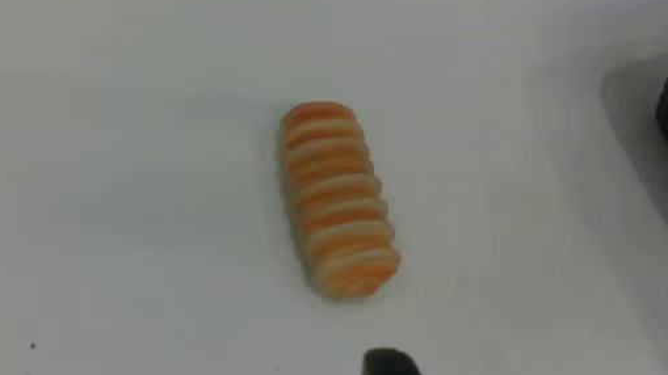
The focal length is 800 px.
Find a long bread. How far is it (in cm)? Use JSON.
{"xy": [339, 198], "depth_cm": 52.8}
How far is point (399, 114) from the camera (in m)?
0.618
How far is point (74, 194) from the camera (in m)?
0.555
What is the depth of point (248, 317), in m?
0.527
